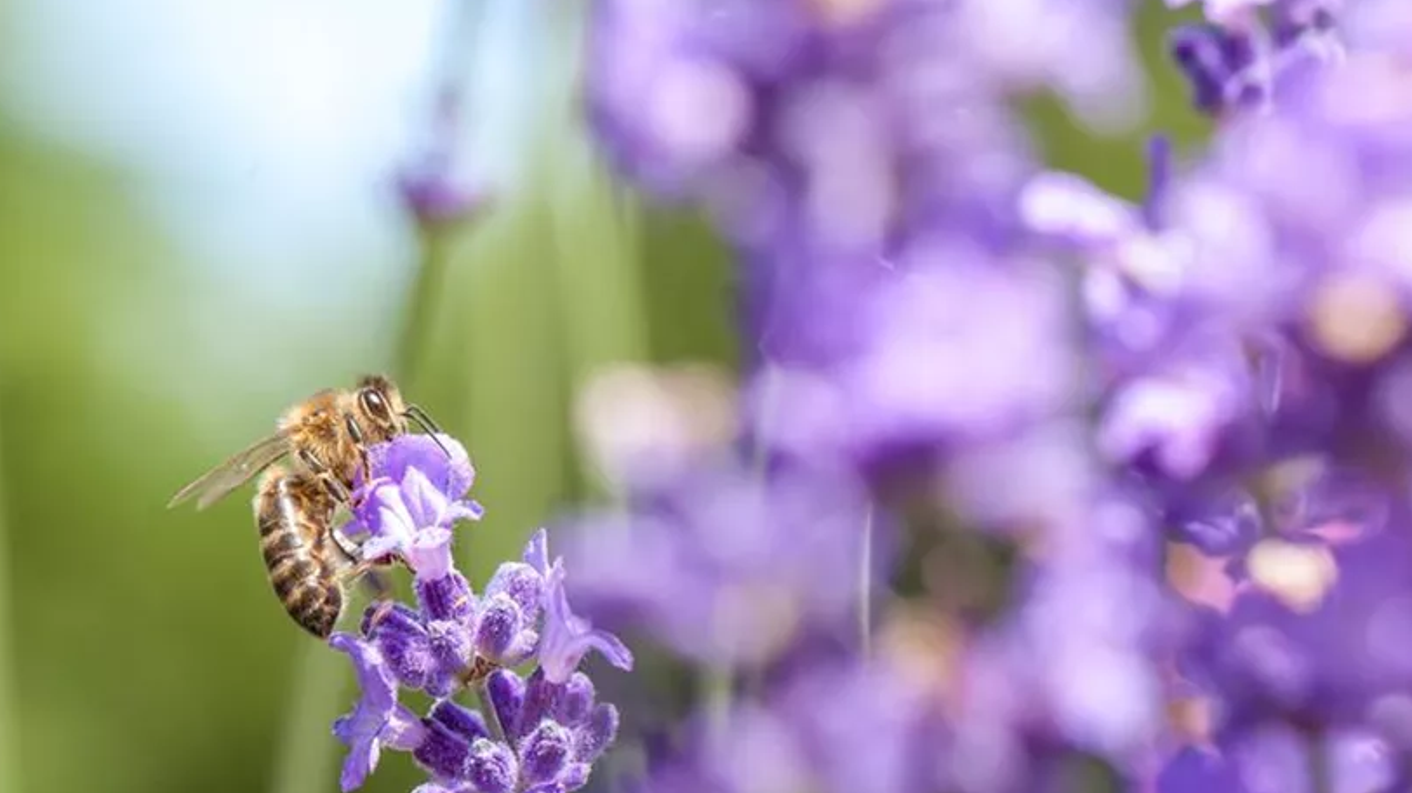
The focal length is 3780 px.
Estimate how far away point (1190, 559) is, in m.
0.119
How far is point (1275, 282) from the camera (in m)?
0.106
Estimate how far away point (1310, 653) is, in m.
0.107
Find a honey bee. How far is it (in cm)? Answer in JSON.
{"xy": [310, 493], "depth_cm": 19.0}
